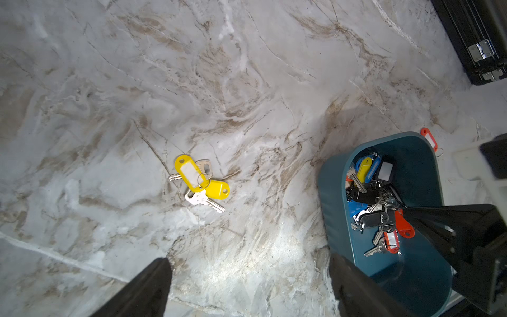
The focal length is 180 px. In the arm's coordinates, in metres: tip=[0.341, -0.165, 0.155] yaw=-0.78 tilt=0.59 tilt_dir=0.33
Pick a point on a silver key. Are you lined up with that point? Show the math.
Silver key: at (199, 198)
Where the gripper would land: (219, 211)
Error right in the image ≈ -0.025 m
Error up in the image ≈ 0.017 m
Image right, in the arm's axes = (cos(yaw), sin(yaw)) = (cos(-0.78), sin(-0.78)) = (0.711, -0.703)
Image up, in the arm's axes = (-sin(yaw), cos(yaw)) = (0.703, 0.711)
Move = error right × image right + error up × image up = -0.025 × (0.711, -0.703) + 0.017 × (0.703, 0.711) = (-0.006, 0.030) m
Goal = tip + move = (0.341, -0.165) + (-0.006, 0.030) = (0.335, -0.135) m
Distance to move = √((-0.006)² + 0.030²) = 0.031 m
Lined up (within 0.02 m)? 0.031 ≥ 0.02, so no
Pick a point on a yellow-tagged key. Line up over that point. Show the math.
Yellow-tagged key: at (194, 177)
Where the gripper would land: (219, 211)
Error right in the image ≈ -0.032 m
Error up in the image ≈ 0.043 m
Image right, in the arm's axes = (cos(yaw), sin(yaw)) = (cos(-0.78), sin(-0.78)) = (0.711, -0.703)
Image up, in the arm's axes = (-sin(yaw), cos(yaw)) = (0.703, 0.711)
Move = error right × image right + error up × image up = -0.032 × (0.711, -0.703) + 0.043 × (0.703, 0.711) = (0.007, 0.053) m
Goal = tip + move = (0.341, -0.165) + (0.007, 0.053) = (0.348, -0.112) m
Distance to move = √(0.007² + 0.053²) = 0.053 m
Lined up to begin with (within 0.02 m)? 0.053 ≥ 0.02, so no
